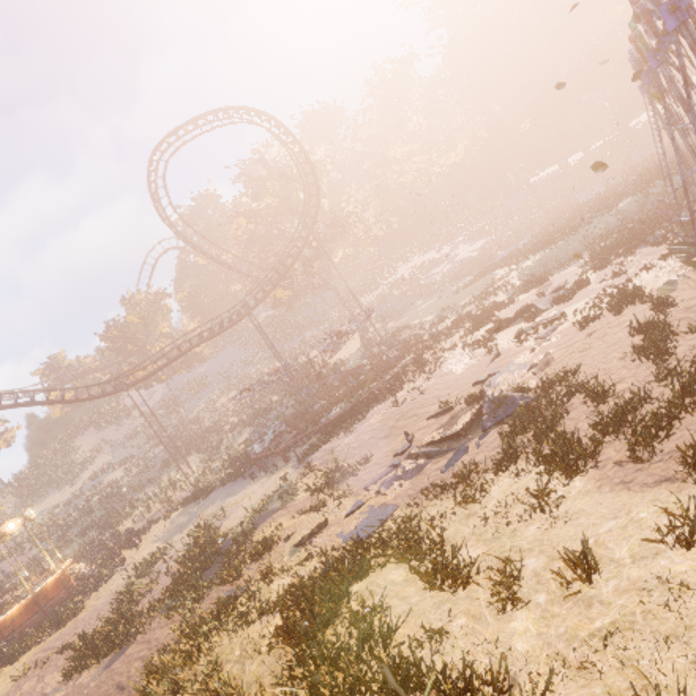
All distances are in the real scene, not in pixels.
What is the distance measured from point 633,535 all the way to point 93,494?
56204 millimetres

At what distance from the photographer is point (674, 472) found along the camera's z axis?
25.8ft

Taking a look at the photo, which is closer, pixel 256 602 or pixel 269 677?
pixel 269 677

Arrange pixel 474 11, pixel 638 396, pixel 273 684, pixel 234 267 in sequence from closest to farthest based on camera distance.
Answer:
pixel 273 684
pixel 638 396
pixel 234 267
pixel 474 11

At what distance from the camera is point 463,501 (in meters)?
10.8

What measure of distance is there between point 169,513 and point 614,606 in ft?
102

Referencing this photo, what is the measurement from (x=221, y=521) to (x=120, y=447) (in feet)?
160

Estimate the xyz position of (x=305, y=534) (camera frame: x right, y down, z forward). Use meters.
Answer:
(-1.21, 5.28, 14.34)

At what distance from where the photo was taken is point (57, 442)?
7761 centimetres

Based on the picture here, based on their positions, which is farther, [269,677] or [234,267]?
[234,267]

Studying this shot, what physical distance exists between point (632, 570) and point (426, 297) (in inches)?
1943

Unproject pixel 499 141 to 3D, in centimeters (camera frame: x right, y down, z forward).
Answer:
(2359, -3216, 7819)

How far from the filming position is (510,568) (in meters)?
7.64

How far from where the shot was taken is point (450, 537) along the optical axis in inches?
398

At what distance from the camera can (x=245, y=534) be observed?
1710 cm

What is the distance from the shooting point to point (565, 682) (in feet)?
18.9

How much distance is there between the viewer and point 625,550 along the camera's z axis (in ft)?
23.0

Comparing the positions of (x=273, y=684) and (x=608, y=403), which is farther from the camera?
(x=608, y=403)

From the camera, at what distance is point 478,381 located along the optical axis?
18.5m

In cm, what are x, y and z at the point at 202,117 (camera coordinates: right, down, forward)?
(-1125, -1785, 3934)

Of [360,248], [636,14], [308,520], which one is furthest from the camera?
[360,248]

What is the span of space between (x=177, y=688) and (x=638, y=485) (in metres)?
9.34

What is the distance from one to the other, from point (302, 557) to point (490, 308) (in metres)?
20.8
